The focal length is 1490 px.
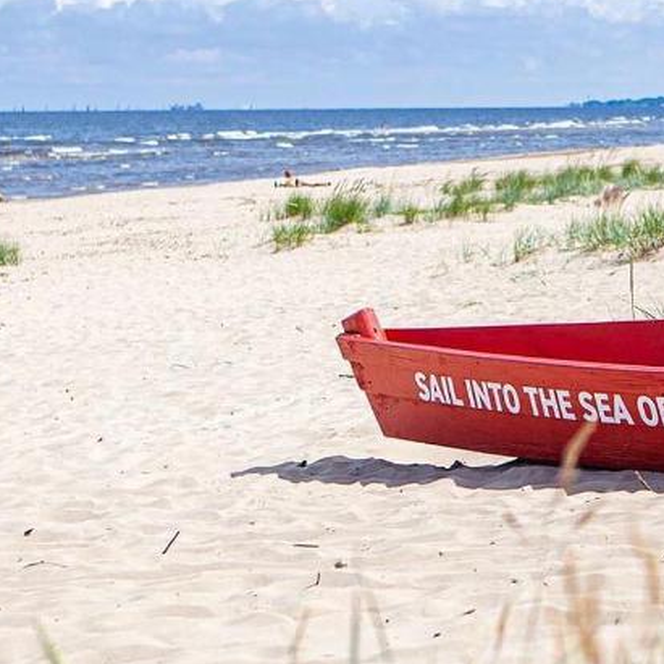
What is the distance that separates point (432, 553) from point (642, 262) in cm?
700

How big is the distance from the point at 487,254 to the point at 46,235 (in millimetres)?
9029

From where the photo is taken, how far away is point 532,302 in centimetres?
1065

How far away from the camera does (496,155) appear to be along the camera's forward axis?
43.6 m

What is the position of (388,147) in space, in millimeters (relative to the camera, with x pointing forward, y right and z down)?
(56568, 2146, -6981)

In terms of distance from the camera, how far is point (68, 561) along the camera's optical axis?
529 cm

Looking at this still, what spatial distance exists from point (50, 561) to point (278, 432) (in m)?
2.29

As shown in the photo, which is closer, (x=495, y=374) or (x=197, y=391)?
(x=495, y=374)

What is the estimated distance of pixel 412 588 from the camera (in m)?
4.40

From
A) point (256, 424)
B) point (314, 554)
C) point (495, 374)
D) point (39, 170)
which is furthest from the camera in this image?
point (39, 170)

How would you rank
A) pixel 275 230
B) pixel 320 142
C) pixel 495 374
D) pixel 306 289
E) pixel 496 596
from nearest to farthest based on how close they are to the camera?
pixel 496 596
pixel 495 374
pixel 306 289
pixel 275 230
pixel 320 142

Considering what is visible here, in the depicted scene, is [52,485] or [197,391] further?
[197,391]

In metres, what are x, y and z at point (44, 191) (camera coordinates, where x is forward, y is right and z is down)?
(33.36, -6.41, -3.13)

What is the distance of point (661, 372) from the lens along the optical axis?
5.48 metres

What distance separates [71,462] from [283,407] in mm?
1403

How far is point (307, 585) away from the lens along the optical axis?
4608 mm

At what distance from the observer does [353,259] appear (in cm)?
1429

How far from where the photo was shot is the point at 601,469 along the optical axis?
5.88 m

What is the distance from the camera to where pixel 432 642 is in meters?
3.84

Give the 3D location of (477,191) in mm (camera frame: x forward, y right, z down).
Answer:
(20946, 2044, -1975)

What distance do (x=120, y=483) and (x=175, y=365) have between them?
2.83 meters

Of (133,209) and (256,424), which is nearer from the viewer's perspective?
(256,424)

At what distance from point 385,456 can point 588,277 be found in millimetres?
4972
